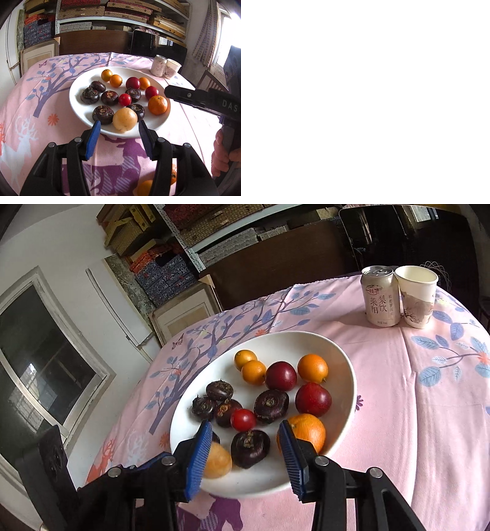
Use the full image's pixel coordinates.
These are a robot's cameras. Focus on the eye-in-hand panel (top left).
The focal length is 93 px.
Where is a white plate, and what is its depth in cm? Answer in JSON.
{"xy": [78, 92], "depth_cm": 21.5}
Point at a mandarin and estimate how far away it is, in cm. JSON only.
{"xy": [157, 104], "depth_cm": 18.7}
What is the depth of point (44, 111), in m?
0.17
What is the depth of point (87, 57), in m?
0.43
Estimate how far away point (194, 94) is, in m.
0.08
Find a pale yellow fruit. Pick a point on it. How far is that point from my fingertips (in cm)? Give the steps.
Where the fingertips would meet: pixel (119, 123), depth: about 13.1 cm
Pale yellow fruit: pixel (124, 119), depth: about 14.4 cm
Forward = object depth - fingertip depth = 14.4 - 13.1 = 1.3 cm
Right of the fingertips: about 0.9 cm
Down from the fingertips: about -0.4 cm
Straight-line distance = sqrt(forward^2 + right^2 + down^2) = sqrt(1.3^2 + 0.9^2 + (-0.4)^2) = 1.6 cm
